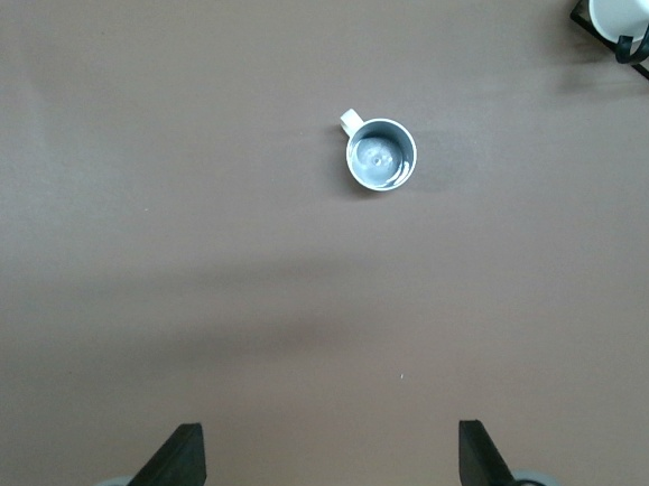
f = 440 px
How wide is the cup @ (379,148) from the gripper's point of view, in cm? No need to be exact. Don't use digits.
nine centimetres

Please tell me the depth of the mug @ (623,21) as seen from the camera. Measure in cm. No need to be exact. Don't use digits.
forty-nine centimetres

